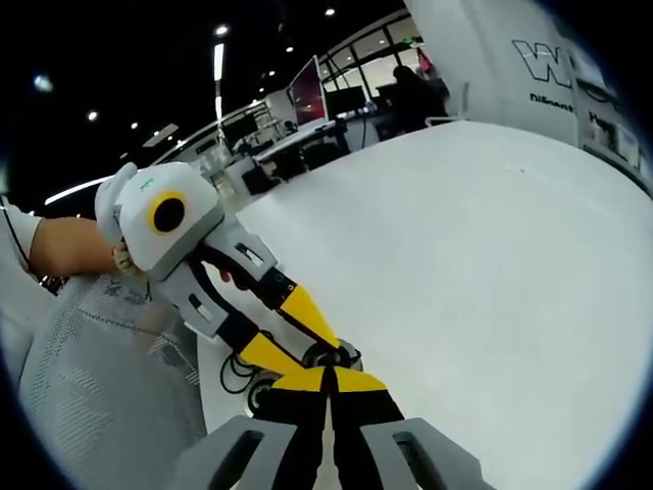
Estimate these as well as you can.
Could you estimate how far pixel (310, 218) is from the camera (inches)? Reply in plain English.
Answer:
Measured from the camera, pixel (310, 218) is 13.4 inches away.
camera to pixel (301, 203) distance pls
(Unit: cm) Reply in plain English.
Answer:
Seen from the camera, pixel (301, 203) lies at a depth of 40.6 centimetres.
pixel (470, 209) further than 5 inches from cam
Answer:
Yes.
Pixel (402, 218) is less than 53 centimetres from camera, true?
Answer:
Yes.
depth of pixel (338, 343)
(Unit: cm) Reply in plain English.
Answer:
Seen from the camera, pixel (338, 343) lies at a depth of 13.6 centimetres.
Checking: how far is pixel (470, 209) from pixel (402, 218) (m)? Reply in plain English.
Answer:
Measured in 3D, the distance from pixel (470, 209) to pixel (402, 218) is 0.094 metres.
